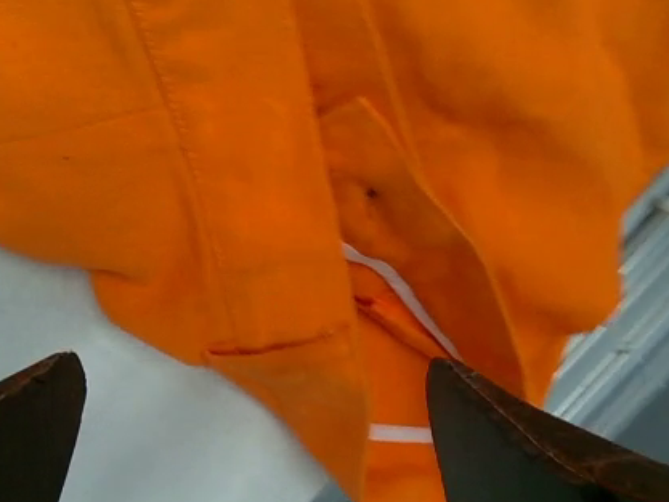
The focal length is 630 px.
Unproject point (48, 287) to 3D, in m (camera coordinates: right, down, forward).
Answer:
(-0.108, 0.014, 0.229)

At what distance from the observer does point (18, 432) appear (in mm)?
108

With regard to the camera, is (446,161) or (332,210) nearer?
(332,210)

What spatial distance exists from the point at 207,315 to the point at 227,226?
3.5 cm

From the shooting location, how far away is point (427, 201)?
0.210 m

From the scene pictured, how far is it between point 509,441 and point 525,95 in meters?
0.187

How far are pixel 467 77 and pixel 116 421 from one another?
0.643 ft

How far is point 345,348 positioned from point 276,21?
10.9 centimetres

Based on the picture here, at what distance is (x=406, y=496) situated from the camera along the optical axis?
31.0 centimetres

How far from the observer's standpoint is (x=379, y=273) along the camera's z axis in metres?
0.262

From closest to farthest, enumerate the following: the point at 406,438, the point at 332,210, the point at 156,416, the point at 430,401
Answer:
the point at 430,401 < the point at 332,210 < the point at 156,416 < the point at 406,438

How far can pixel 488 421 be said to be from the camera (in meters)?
0.109

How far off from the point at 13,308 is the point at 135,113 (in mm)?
97

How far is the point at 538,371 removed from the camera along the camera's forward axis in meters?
0.334

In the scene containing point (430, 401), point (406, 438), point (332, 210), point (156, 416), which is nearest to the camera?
point (430, 401)

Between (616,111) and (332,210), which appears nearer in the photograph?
(332,210)

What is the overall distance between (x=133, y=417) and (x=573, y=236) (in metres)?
0.207

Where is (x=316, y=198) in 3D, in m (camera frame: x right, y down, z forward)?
(-0.006, -0.017, 0.206)

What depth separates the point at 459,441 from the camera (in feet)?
0.412

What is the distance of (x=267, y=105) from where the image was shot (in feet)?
0.638

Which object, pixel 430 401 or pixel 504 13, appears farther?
pixel 504 13

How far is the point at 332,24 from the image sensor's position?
0.615 ft

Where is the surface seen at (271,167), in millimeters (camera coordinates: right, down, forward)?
(-20, -26, 201)
